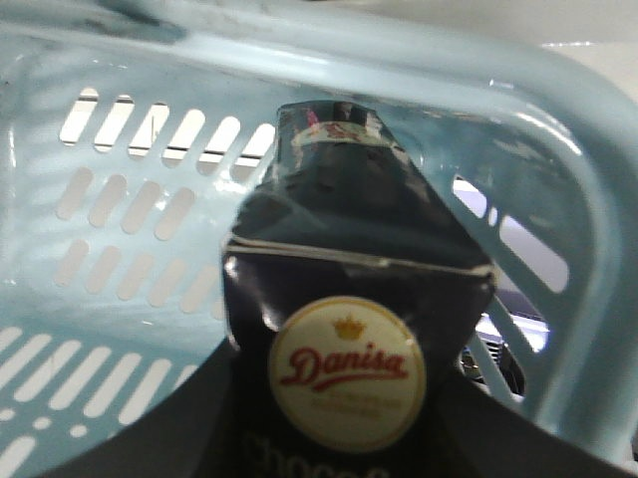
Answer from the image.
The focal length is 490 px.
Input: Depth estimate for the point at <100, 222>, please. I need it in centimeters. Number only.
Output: 27.3
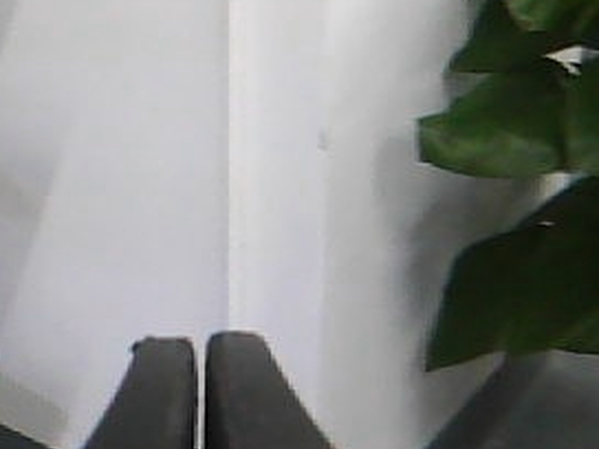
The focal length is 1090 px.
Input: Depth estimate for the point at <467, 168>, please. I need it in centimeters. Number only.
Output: 128.7
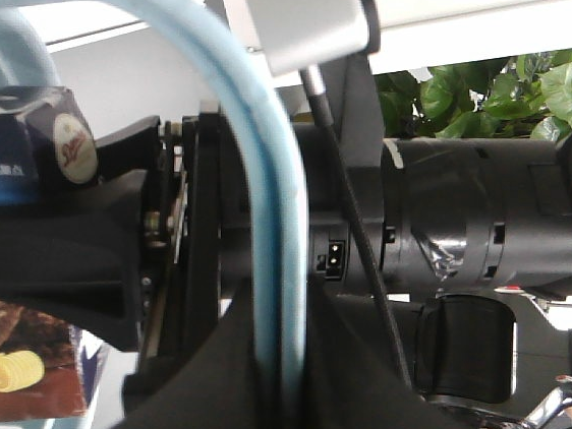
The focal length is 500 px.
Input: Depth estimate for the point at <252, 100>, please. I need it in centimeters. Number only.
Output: 8.5
